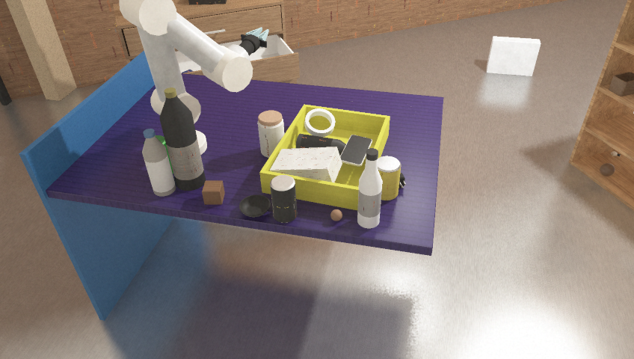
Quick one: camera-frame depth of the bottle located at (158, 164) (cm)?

138 cm

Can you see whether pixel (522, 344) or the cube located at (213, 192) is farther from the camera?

Pixel (522, 344)

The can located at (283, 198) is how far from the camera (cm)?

129 cm

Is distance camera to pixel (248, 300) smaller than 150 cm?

Nope

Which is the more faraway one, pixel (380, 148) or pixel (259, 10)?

Pixel (259, 10)

